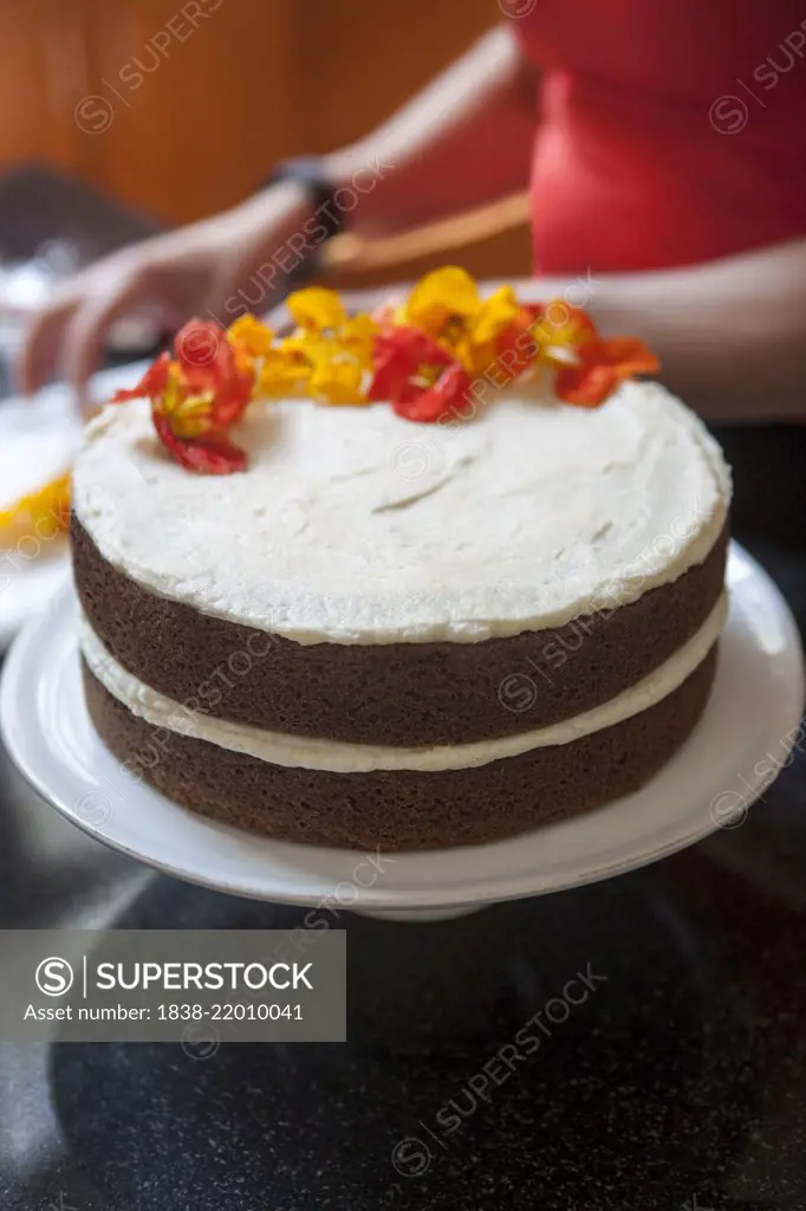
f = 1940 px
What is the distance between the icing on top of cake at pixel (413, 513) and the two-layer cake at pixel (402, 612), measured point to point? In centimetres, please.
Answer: 6.4 centimetres
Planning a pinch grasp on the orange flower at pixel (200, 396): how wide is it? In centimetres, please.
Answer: 4.8 centimetres
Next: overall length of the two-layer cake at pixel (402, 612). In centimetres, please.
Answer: 21.2 centimetres
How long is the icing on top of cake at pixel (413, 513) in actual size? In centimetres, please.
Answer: 22.1 centimetres
